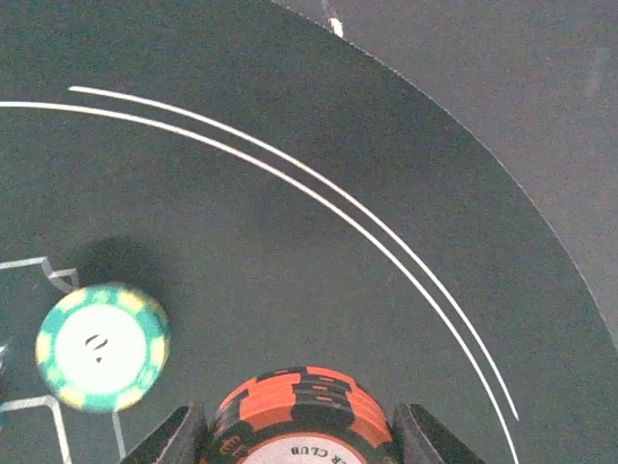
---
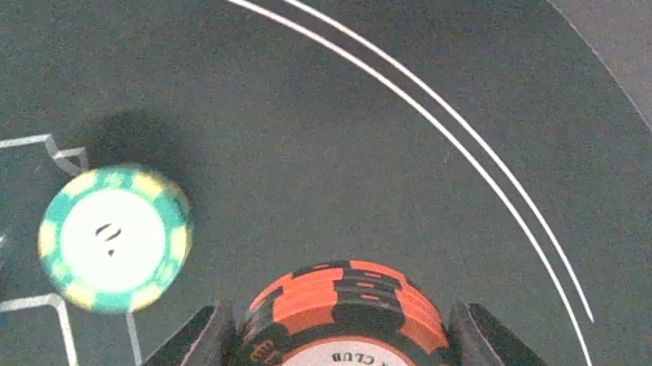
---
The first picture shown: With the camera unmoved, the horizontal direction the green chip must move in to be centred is right.
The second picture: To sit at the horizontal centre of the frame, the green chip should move right.
